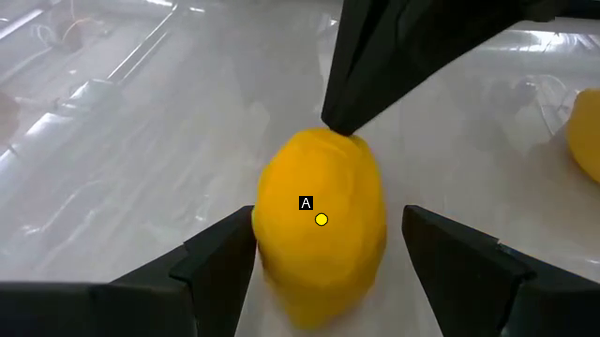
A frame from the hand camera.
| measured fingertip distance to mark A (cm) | 3 |
